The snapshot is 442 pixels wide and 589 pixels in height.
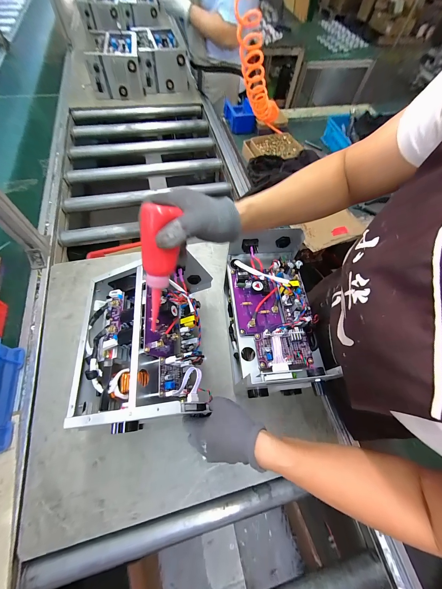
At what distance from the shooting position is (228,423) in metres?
0.318

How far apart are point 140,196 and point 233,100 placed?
803 mm

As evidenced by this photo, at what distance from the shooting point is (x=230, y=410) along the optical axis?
1.081 feet

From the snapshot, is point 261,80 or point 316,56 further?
point 316,56

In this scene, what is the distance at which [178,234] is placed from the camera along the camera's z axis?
0.861 ft

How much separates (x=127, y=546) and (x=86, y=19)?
2.320 m

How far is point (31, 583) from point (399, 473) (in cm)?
57.8

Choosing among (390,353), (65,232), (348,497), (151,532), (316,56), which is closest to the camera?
(390,353)

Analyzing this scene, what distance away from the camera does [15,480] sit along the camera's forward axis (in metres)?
0.415

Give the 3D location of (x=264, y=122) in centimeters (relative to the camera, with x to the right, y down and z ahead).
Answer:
(18.0, -70.8, 94.2)

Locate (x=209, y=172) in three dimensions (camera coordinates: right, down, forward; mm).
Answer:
(-46, -503, 943)

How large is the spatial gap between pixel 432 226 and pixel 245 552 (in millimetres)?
1148

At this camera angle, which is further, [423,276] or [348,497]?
[348,497]

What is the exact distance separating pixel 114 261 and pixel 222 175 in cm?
59.5

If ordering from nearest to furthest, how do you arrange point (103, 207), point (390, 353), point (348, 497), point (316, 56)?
point (390, 353) < point (348, 497) < point (103, 207) < point (316, 56)

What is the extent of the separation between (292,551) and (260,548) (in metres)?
0.114

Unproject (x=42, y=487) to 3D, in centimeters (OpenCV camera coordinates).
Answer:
(-31.9, 34.6, 41.0)

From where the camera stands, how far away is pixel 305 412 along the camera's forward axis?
496mm

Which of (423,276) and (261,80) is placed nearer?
(423,276)

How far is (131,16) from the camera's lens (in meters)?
1.387

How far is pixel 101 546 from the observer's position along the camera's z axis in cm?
39.8

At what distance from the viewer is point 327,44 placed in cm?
181.0

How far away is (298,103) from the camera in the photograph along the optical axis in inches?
73.90
